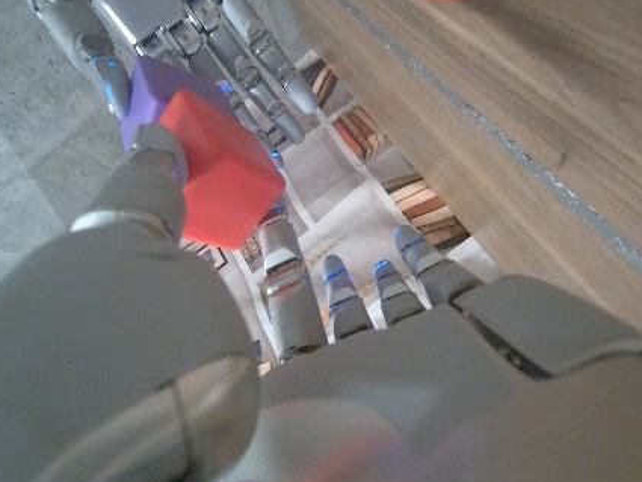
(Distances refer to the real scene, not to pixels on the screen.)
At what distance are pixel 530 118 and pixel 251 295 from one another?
0.546 m

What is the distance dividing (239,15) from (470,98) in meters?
0.218

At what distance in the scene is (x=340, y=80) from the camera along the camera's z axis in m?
0.830

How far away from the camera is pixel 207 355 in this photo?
4.7cm

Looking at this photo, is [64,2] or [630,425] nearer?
[630,425]

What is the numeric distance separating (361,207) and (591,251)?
41.4 centimetres

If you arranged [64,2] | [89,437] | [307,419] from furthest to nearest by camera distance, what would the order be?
[64,2] > [307,419] > [89,437]

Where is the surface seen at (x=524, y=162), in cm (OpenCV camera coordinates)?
(18.6, -6.5, 29.5)

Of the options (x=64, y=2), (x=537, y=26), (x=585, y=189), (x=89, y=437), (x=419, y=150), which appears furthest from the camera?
(x=419, y=150)

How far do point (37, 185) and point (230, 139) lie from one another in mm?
976

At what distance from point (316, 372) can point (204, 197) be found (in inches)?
3.47

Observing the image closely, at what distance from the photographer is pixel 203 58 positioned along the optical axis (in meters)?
0.249

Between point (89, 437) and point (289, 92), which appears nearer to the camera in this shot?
point (89, 437)

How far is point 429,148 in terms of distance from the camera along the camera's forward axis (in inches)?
19.66

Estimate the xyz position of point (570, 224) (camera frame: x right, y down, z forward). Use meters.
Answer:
(0.221, -0.013, 0.283)

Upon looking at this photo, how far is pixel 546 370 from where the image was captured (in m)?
0.057

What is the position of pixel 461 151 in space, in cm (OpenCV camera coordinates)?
(17.3, -10.0, 40.4)

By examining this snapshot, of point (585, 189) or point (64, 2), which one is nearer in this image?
point (64, 2)

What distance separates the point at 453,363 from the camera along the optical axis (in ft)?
0.203

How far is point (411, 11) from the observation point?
0.334m

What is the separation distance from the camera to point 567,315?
0.064 m

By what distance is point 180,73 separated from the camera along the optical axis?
0.587ft
